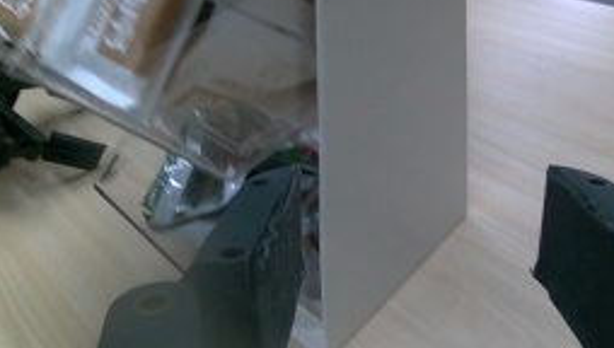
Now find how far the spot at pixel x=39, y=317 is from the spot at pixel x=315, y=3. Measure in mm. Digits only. 276
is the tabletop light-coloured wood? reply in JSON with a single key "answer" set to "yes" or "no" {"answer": "yes"}
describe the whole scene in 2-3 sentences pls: Two dark gripper fingers reach in from the bottom, with a flat light grey panel standing upright between them. Left of the panel there's a clear plastic container at the upper left and some shiny crinkled packaging below it, plus a black mechanical-looking part at the far left edge. Everything is over a pale wood-grain surface, and the image is a bit blurry.
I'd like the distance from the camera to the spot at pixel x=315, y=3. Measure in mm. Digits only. 171
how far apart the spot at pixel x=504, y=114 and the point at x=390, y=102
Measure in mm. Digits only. 202
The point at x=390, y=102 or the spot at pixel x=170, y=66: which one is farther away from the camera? point at x=390, y=102
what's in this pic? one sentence A wrist-camera view of two dark gripper fingers either side of an upright pale grey panel, with clear plastic and shiny packaging to the left, over a light wood surface.
